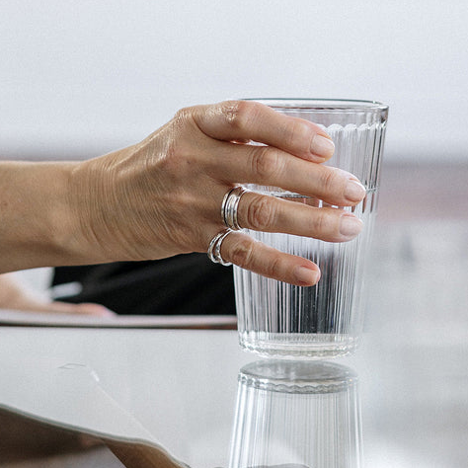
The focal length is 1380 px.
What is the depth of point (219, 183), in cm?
77.5
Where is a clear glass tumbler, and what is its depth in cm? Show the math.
Location: (337, 263)
Edge pixels: (289, 355), (356, 101)
Span in pixels = √((356 - 289)² + (355 - 101)²) = 263 px
Actual span ≈ 14.2 cm
Depth = focal length × actual span / span in pixels = 1380 × 14.2 / 263 = 74.5 cm
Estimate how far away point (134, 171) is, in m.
0.820
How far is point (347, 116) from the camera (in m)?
0.712
